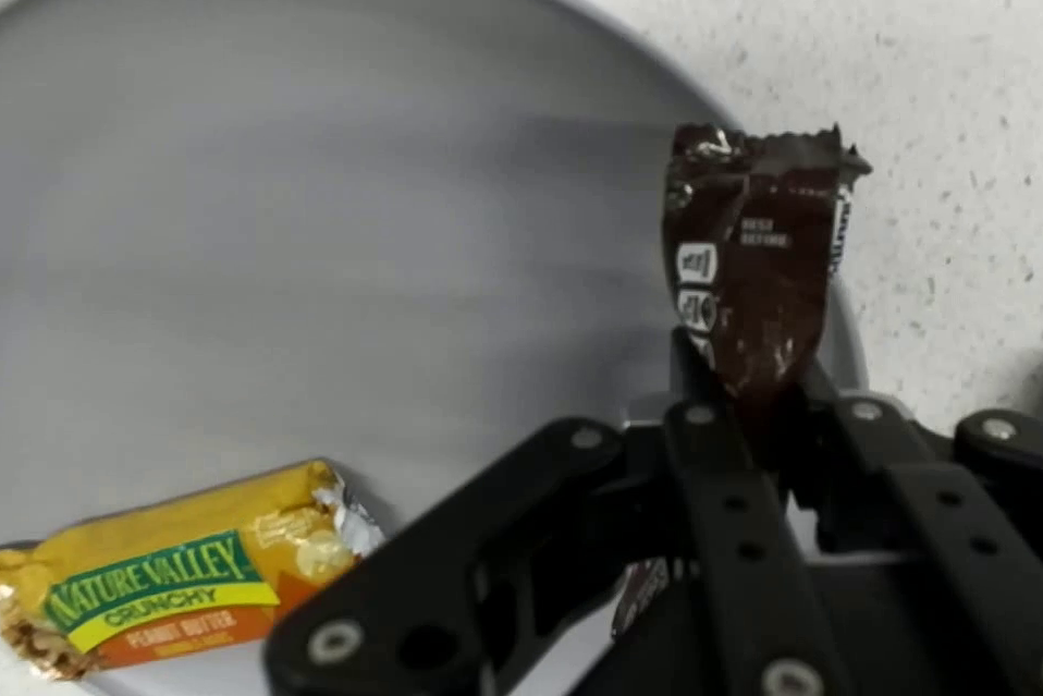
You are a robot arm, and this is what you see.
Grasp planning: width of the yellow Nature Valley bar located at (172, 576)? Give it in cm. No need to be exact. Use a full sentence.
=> The real-world width of the yellow Nature Valley bar located at (172, 576) is close to 4 cm.
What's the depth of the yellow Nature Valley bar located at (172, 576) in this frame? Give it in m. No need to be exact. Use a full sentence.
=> The yellow Nature Valley bar located at (172, 576) sits 0.21 m from the camera.
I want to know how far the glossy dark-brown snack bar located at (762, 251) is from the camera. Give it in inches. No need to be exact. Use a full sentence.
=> From where the picture was taken, the glossy dark-brown snack bar located at (762, 251) is about 5 in away.
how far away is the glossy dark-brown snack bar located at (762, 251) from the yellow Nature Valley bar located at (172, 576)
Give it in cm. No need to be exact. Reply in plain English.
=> Straight-line distance, the yellow Nature Valley bar located at (172, 576) to the glossy dark-brown snack bar located at (762, 251): 18 cm.
